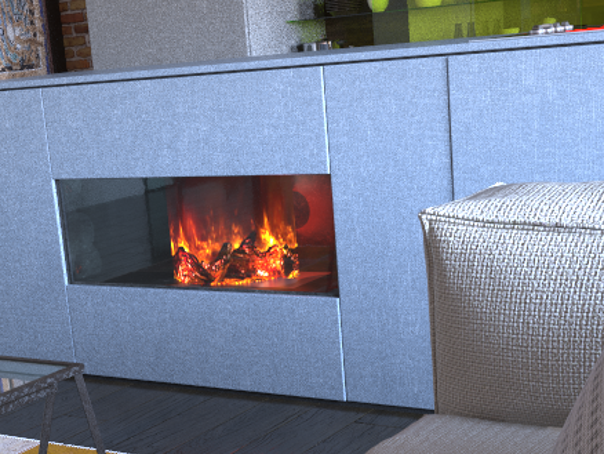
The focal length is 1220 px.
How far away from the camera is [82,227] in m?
3.36

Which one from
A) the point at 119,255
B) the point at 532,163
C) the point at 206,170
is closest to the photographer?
the point at 532,163

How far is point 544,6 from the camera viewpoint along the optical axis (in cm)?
531

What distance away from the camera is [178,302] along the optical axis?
3.20 meters

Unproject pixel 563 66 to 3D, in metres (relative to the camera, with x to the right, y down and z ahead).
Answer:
(0.53, -0.32, 2.57)

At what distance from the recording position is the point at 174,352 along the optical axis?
324 cm

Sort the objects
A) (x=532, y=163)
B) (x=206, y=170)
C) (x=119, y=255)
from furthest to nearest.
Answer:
(x=119, y=255), (x=206, y=170), (x=532, y=163)

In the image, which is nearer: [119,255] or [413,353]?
[413,353]

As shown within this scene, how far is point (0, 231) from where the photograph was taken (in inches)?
138

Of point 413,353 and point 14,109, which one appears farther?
point 14,109

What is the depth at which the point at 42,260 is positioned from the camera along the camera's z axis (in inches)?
135

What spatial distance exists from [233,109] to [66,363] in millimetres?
1172

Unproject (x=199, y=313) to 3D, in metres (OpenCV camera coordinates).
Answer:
(-0.27, 0.23, 3.17)

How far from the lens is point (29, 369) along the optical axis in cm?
197

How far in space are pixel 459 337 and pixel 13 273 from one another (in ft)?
6.95

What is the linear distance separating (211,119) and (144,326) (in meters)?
0.61

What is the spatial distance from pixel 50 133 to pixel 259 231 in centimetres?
70

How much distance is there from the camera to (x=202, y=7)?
5.79 meters

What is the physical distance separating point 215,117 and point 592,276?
1.63m

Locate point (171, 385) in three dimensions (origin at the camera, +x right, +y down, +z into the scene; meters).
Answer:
(-0.35, 0.43, 3.28)

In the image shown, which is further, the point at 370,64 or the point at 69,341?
the point at 69,341

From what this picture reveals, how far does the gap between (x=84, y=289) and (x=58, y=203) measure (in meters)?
0.25

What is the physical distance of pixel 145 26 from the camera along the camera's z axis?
19.6 ft
